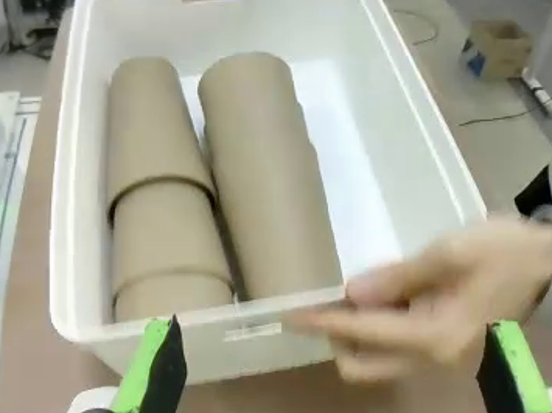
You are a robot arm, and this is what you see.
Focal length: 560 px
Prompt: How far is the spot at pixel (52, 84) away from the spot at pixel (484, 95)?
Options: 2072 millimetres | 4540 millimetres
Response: 2072 millimetres

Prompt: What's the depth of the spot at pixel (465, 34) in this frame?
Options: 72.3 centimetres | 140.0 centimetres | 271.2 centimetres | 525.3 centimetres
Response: 271.2 centimetres

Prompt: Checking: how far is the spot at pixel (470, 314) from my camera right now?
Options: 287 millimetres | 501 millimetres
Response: 287 millimetres

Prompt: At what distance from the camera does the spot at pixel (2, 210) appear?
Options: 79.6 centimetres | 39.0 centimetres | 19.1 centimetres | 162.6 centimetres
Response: 79.6 centimetres

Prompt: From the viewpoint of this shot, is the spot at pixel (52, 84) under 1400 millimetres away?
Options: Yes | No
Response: Yes

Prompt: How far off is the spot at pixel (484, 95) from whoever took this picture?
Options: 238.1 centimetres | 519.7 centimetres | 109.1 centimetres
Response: 238.1 centimetres

